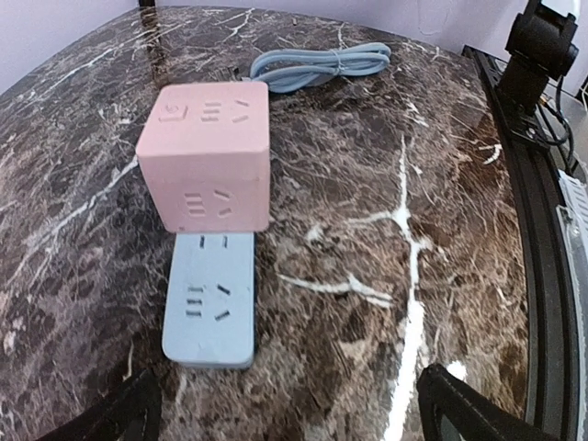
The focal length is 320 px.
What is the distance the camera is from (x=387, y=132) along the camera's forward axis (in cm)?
27.8

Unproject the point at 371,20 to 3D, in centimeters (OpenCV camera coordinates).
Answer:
(16.4, -38.7, 50.7)

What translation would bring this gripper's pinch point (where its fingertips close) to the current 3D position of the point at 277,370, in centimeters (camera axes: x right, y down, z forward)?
(-0.7, 2.5, 6.2)

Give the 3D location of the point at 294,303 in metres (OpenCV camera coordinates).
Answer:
(0.005, 0.047, 0.178)

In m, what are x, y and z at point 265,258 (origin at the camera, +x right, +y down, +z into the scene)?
(-0.013, 0.023, 0.195)

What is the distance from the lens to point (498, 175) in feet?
0.84

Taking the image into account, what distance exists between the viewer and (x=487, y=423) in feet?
0.18

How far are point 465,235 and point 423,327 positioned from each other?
86 mm

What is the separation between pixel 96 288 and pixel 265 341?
112 millimetres

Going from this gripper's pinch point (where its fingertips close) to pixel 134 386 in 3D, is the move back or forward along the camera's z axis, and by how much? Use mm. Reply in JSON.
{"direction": "back", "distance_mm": 17}

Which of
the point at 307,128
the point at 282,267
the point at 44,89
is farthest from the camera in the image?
the point at 44,89

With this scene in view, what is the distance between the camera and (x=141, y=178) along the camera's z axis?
230mm

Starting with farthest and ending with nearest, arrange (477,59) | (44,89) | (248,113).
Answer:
(477,59)
(44,89)
(248,113)

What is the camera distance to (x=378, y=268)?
19.3cm

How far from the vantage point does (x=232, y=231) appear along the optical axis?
0.557 ft

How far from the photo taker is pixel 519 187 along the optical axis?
0.25 meters

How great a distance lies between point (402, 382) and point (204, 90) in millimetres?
191

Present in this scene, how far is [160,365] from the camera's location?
0.15 metres

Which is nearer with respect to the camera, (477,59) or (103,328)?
(103,328)

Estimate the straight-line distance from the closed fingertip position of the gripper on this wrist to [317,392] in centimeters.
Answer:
6.7

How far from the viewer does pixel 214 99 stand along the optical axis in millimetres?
147

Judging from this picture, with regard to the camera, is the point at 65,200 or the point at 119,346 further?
the point at 65,200

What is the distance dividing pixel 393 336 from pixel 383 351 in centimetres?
1.1

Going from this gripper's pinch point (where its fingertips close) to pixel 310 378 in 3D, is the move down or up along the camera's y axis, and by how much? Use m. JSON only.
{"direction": "down", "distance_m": 0.028}

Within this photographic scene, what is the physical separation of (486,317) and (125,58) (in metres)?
0.50

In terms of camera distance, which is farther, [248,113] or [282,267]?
[282,267]

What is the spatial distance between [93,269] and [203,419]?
0.12 m
